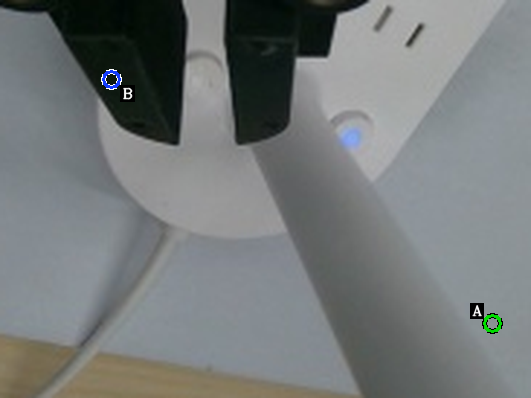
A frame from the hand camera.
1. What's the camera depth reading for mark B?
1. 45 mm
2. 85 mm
2
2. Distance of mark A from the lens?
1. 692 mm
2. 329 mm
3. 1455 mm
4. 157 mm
2
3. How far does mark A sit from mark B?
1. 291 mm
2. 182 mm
1
